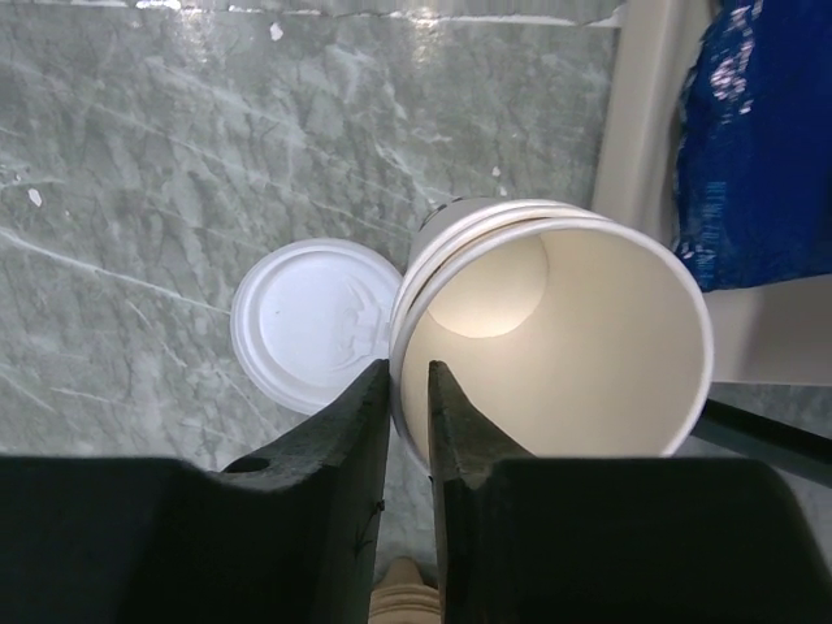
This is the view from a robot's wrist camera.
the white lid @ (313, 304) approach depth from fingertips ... 0.087 metres
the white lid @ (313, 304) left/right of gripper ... left
